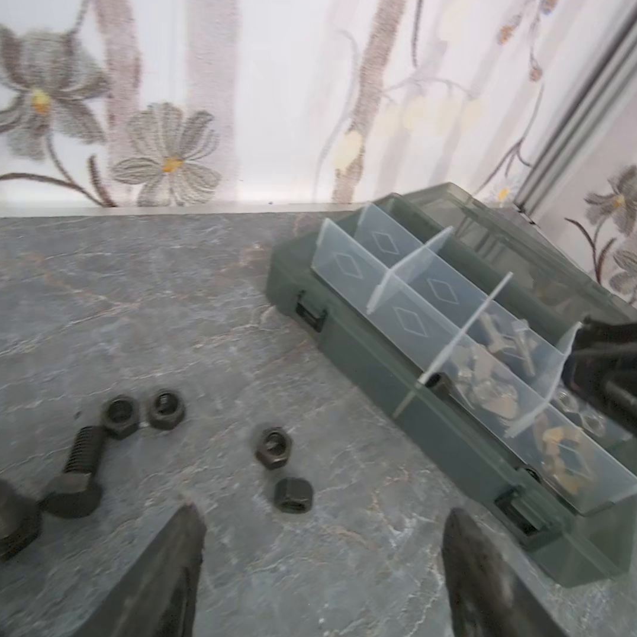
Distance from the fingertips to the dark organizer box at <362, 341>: 8 inches.
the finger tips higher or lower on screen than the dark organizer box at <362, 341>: Lower.
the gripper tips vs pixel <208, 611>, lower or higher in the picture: Higher.
